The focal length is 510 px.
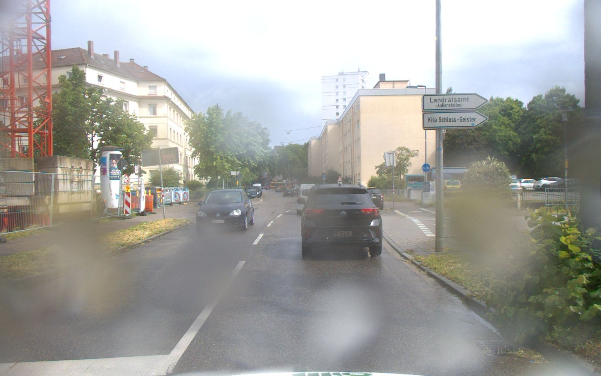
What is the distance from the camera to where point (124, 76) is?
226 feet

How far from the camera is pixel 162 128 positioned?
72.0m

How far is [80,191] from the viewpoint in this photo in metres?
24.9

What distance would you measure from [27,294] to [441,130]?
8678 millimetres

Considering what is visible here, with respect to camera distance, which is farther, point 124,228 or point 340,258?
point 124,228

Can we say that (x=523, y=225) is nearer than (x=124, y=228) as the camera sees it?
Yes

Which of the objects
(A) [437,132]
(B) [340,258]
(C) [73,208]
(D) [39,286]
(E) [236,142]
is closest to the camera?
(D) [39,286]

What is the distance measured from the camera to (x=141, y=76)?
73425 mm

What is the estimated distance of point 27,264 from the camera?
971 cm

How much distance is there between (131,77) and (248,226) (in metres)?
59.8

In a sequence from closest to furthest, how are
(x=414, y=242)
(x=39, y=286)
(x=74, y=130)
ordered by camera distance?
(x=39, y=286) → (x=414, y=242) → (x=74, y=130)

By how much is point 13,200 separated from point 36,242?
908 centimetres

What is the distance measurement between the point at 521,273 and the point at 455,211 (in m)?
21.8

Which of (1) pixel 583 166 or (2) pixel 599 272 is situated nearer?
(2) pixel 599 272

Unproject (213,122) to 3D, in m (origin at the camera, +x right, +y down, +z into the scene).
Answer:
(-10.84, -6.95, 59.60)

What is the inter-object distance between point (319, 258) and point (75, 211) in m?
18.2

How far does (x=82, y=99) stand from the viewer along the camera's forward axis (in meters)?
33.6

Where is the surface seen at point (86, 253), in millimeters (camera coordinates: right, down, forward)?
(-4943, 1469, 11410)

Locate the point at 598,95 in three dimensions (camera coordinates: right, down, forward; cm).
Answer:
(296, -86, 510)

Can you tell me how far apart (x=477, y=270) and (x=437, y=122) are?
380 cm

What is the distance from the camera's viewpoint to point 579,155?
7153 cm

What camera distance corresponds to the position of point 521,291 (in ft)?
17.0

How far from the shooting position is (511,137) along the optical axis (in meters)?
10.8
